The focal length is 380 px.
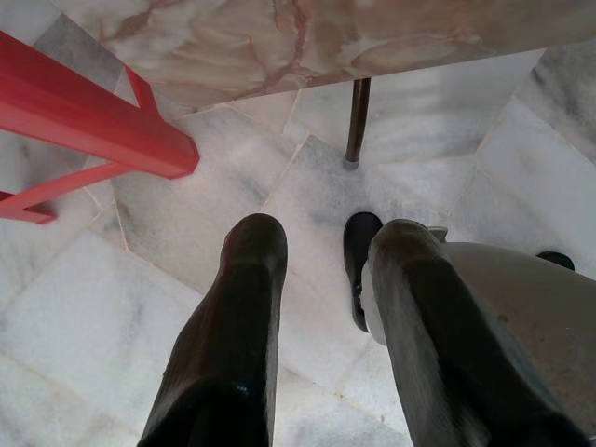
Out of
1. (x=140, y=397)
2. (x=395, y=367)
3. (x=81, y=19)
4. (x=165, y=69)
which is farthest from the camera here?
(x=140, y=397)

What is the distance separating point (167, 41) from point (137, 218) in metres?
0.468

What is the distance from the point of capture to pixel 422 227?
0.323ft

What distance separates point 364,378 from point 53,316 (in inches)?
22.68

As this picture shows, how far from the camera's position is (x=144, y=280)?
2.208 feet

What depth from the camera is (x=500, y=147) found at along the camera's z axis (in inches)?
24.35

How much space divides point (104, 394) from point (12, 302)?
0.246 meters

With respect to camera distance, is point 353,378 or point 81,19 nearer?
point 81,19

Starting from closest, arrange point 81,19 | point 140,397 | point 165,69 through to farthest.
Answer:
point 81,19
point 165,69
point 140,397

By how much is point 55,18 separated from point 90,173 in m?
0.360

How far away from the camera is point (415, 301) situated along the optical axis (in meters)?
0.068

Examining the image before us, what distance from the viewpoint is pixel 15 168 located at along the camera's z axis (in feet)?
2.272

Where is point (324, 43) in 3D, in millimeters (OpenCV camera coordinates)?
(19, -144, 299)

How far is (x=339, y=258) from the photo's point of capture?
2.103 feet

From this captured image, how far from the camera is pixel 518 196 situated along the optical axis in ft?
2.024

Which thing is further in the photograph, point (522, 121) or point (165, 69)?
point (522, 121)

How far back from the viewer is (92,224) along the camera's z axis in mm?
681

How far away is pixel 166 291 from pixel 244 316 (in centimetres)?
65.9

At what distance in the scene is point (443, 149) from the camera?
2.050 feet

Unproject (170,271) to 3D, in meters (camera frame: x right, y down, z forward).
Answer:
(-0.231, 0.085, 0.668)

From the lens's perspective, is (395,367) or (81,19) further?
(81,19)

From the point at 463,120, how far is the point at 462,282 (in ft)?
2.061

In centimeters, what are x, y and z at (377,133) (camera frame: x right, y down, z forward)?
(12.9, -15.1, 63.3)
